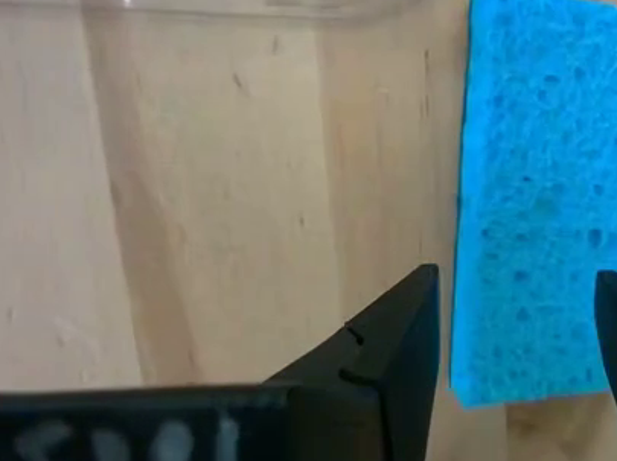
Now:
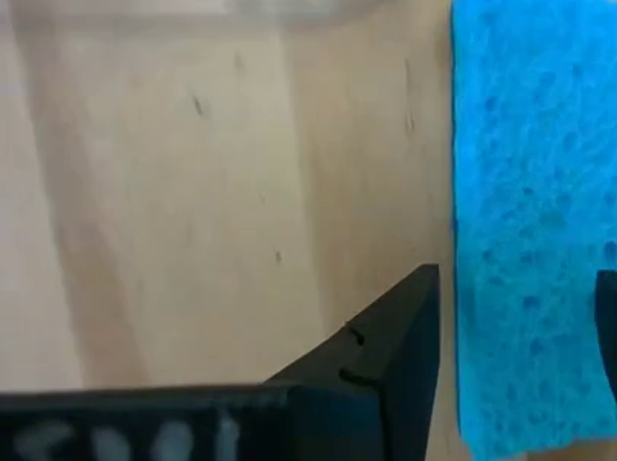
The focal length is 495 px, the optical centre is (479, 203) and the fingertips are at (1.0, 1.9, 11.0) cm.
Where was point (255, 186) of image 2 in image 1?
[284, 157]
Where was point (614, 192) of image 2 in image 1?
[603, 184]
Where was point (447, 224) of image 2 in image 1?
[452, 201]
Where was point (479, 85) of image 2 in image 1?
[490, 82]
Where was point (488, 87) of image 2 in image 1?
[498, 85]
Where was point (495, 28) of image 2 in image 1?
[509, 30]
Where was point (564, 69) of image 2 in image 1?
[568, 72]
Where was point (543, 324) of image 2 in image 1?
[530, 295]
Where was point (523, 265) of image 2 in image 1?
[517, 243]
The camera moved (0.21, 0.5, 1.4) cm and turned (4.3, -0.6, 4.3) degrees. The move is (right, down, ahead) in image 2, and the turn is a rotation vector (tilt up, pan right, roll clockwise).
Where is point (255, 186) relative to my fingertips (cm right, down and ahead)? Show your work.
Same point in image 1: (284, 157)
Lens distortion: small
Without the rotation = (284, 157) rotated by (-4.3, 0.6, -4.3) degrees = (289, 209)
Parallax in x = 289 - 255 = 34 px
Pixels from centre = 289 - 479 = -190 px
Depth = (focal length * move right - pixels from centre * move ahead) / parallax = (495 * 0.21 - (-190) * 1.4) / 34 = (103.95 - (-266)) / 34 = 369.95 / 34 = 10.9 cm
Right of the camera = (x - centre x) * depth / focal length = (255 - 479) * 10.9 / 495 = -4.9 cm
Down from the camera = (y - centre y) * depth / focal length = (186 - 203) * 10.9 / 495 = -0.4 cm
From the fingertips = (right, down, depth) - fingertips = (-4.9, -0.4, 10.9) - (1.0, 1.9, 11.0) = (-5.9, -2.3, -0.1) cm
Would the fingertips close on that exact spot? no
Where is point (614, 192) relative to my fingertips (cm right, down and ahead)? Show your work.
Same point in image 1: (603, 184)
Lens distortion: small
Without the rotation = (603, 184) rotated by (-4.3, 0.6, -4.3) degrees = (608, 212)
Parallax in y = 212 - 192 = 20 px
Pixels from centre = 212 - 203 = 9 px
Depth = (focal length * move down - pixels from centre * move ahead) / parallax = (495 * 0.5 - 9 * 1.4) / 20 = (247.5 - 12.6) / 20 = 234.9 / 20 = 11.7 cm
Right of the camera = (x - centre x) * depth / focal length = (614 - 479) * 11.7 / 495 = 3.2 cm
Down from the camera = (y - centre y) * depth / focal length = (192 - 203) * 11.7 / 495 = -0.3 cm
From the fingertips = (right, down, depth) - fingertips = (3.2, -0.3, 11.7) - (1.0, 1.9, 11.0) = (2.2, -2.2, 0.7) cm
Would the fingertips close on that exact spot? no
